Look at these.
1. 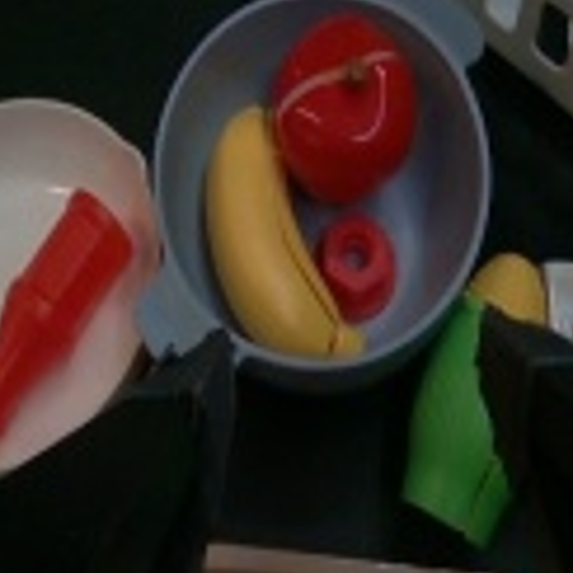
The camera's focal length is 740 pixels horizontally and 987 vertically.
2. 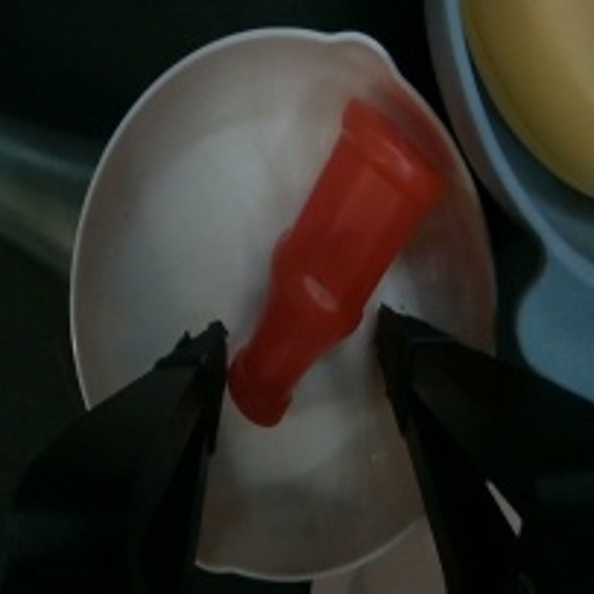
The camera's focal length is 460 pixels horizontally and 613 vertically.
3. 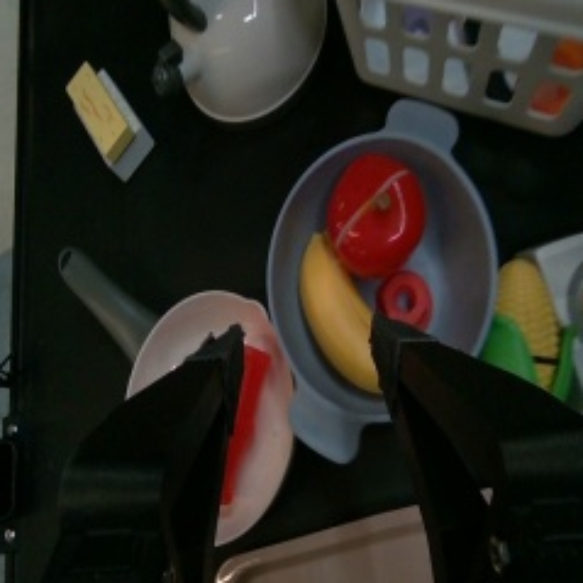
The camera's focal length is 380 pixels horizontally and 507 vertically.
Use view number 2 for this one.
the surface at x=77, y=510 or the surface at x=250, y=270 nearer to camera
the surface at x=77, y=510
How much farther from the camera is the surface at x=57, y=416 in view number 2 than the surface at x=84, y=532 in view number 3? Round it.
10 centimeters
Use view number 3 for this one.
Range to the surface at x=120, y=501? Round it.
approximately 7 centimeters
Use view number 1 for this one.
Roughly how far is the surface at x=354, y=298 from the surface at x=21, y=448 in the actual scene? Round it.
approximately 13 centimeters
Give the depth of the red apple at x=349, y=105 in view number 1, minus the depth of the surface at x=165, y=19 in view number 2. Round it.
14 centimeters
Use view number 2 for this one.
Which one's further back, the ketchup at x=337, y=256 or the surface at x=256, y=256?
the surface at x=256, y=256
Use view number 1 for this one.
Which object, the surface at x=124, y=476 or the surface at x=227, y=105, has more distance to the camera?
the surface at x=227, y=105
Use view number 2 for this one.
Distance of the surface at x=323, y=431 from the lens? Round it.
approximately 16 centimeters
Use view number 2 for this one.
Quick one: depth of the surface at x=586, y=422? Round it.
approximately 8 centimeters
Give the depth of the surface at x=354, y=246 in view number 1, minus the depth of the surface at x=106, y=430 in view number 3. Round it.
21 centimeters
